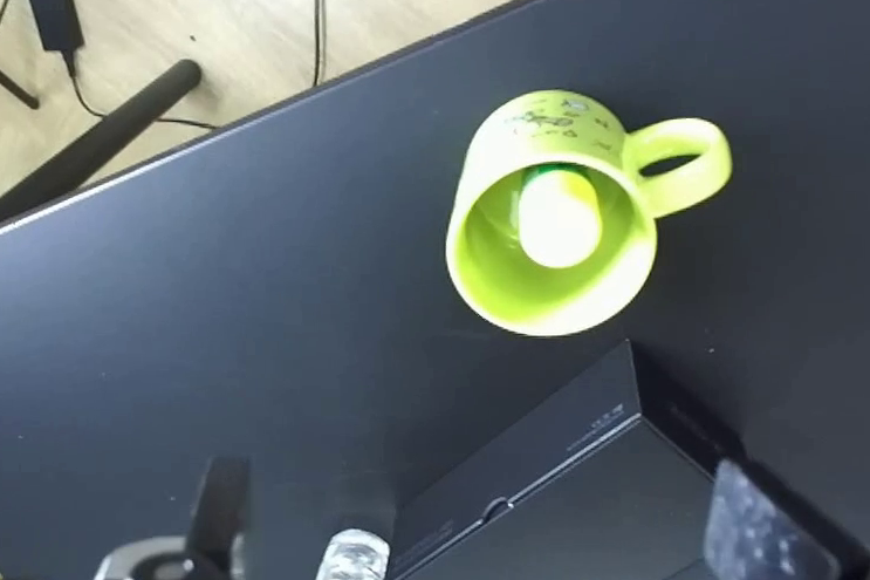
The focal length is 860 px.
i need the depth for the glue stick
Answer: 13.2 inches.
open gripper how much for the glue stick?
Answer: 1.3 inches wide.
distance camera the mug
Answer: It's roughly 14.6 inches from the lens.
